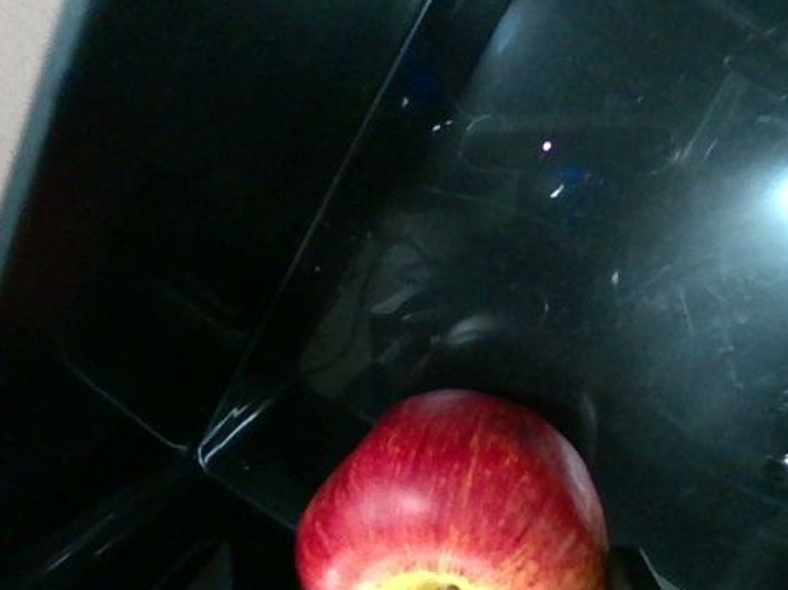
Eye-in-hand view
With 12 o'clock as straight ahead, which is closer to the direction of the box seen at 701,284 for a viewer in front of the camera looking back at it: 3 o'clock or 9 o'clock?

9 o'clock

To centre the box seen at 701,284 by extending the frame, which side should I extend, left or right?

right

